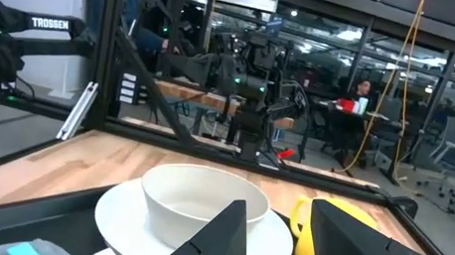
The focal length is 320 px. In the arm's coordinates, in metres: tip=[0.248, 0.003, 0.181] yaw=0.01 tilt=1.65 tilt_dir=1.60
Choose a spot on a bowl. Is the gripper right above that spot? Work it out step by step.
Bowl: at (197, 199)
Spot straight below the gripper: below the image
Offset right in the image: about -0.063 m
Offset up in the image: about 0.362 m
Image right, in the arm's axes = (cos(yaw), sin(yaw)) = (cos(0.01), sin(0.01)) = (1.000, 0.010)
Image up, in the arm's axes = (-sin(yaw), cos(yaw)) = (-0.010, 1.000)
Move = offset right * image right + offset up * image up = -0.063 * (1.000, 0.010) + 0.362 * (-0.010, 1.000) = (-0.067, 0.361) m
Goal = tip + move = (0.248, 0.003) + (-0.067, 0.361) = (0.181, 0.364) m
Length of the move = sqrt((-0.067)^2 + 0.361^2) = 0.367 m
Lined up (within 0.02 m)? 0.367 >= 0.02, so no
